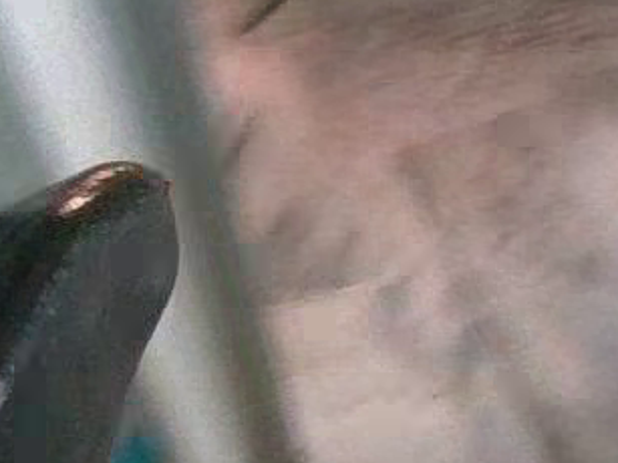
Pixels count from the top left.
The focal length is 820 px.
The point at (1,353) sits 6.7 cm from the camera.
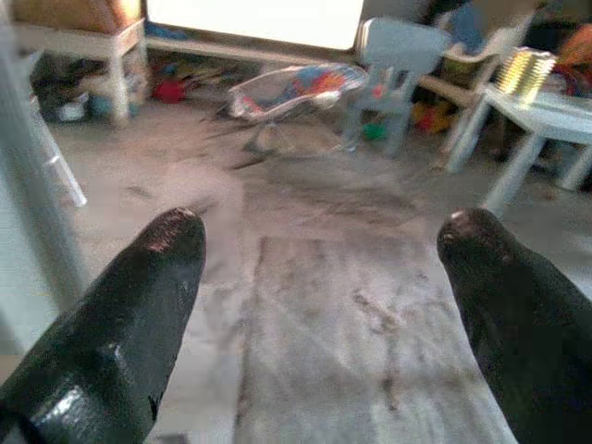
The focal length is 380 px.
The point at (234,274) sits 114.6 cm from the camera.
